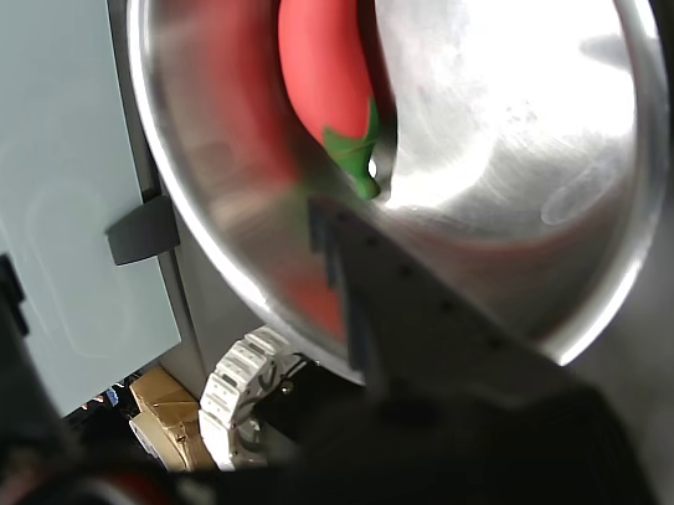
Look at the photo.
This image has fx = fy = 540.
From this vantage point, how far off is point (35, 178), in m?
0.419 meters
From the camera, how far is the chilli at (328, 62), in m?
0.246 meters
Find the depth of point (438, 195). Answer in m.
0.259 meters
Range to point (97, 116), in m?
0.445 meters
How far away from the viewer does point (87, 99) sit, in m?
0.433 meters
